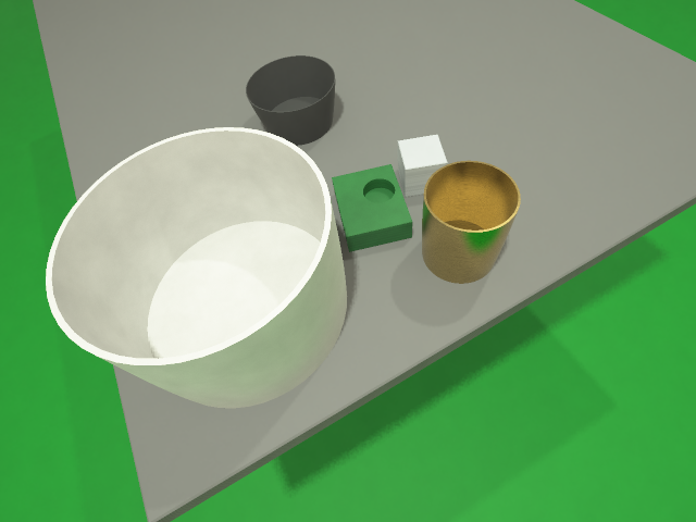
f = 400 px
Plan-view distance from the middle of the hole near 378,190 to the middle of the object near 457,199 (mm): 106
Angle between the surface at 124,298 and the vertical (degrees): 2
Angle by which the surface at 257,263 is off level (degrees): 0
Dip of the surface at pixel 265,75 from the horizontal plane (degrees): 81
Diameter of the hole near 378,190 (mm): 36
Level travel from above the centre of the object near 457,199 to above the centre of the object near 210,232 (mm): 232
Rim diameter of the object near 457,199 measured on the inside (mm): 78
